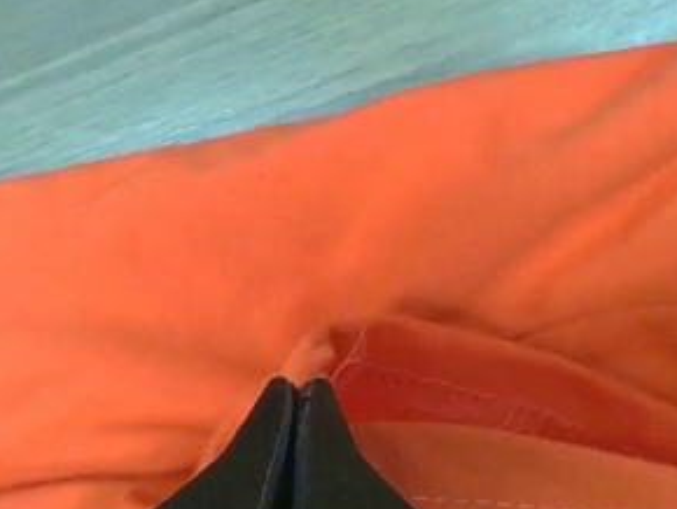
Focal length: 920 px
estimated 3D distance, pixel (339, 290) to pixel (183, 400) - 5 cm
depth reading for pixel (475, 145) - 19 cm
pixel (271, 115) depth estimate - 21 cm
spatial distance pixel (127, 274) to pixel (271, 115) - 5 cm
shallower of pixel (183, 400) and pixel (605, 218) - pixel (605, 218)
